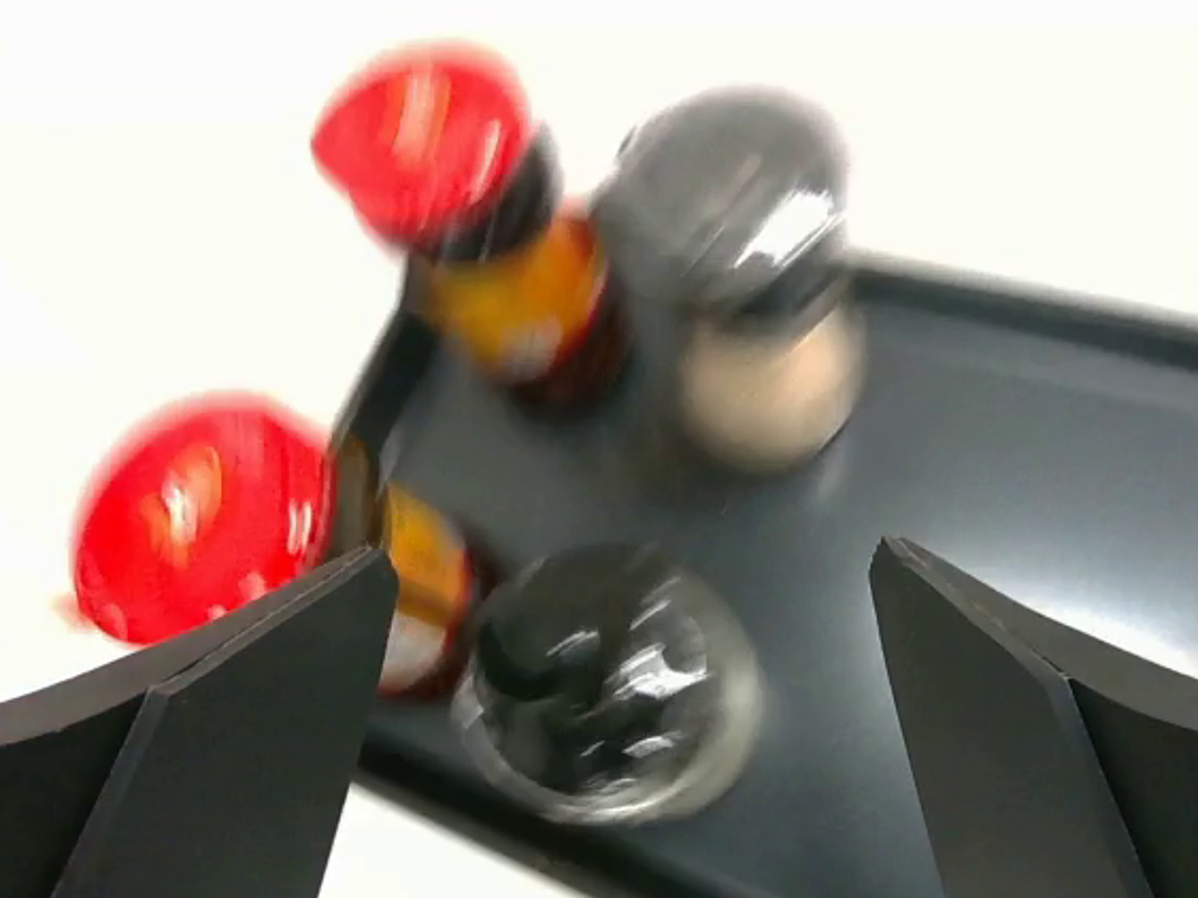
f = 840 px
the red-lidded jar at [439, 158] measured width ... 5.5 centimeters
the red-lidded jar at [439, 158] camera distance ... 22.5 centimeters
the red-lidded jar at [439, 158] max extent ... 14.1 centimeters
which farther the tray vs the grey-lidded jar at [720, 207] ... the tray
